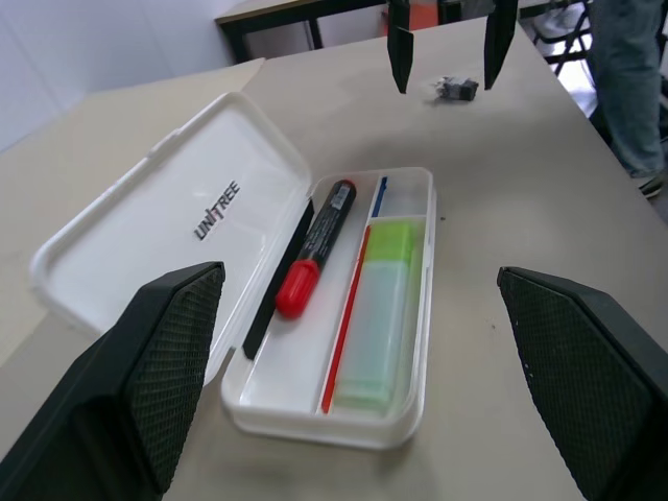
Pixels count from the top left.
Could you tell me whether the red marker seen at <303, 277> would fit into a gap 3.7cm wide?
yep
